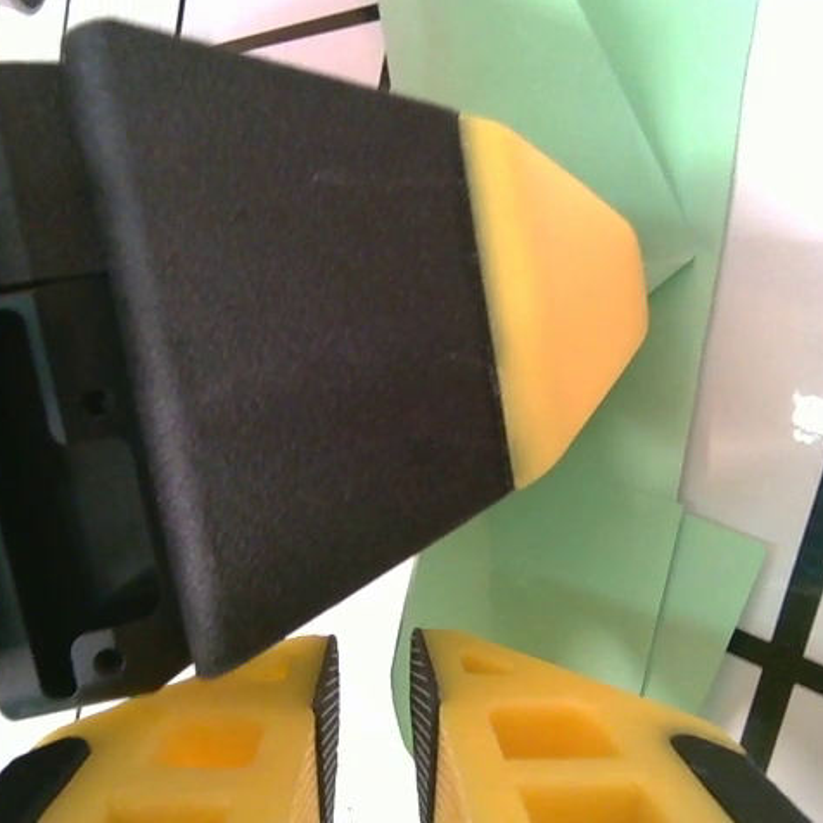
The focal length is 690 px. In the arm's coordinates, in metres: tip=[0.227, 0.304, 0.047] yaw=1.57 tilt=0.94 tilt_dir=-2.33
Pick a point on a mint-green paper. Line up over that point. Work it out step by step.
Mint-green paper: at (621, 83)
Spot straight below the gripper: (375, 667)
Error right in the picture ≈ 0.025 m
Error up in the picture ≈ 0.089 m
Picture right, in the arm's axes = (cos(yaw), sin(yaw)) = (cos(1.57), sin(1.57)) = (0.001, 1.000)
Picture up, in the arm's axes = (-sin(yaw), cos(yaw)) = (-1.000, 0.001)
Move = error right × picture right + error up × picture up = 0.025 × (0.001, 1.000) + 0.089 × (-1.000, 0.001) = (-0.089, 0.025) m
Target = tip + move = (0.227, 0.304) + (-0.089, 0.025) = (0.138, 0.329) m
Distance to move = √((-0.089)² + 0.025²) = 0.092 m
Lined up already (within 0.02 m)? 0.092 ≥ 0.02, so no
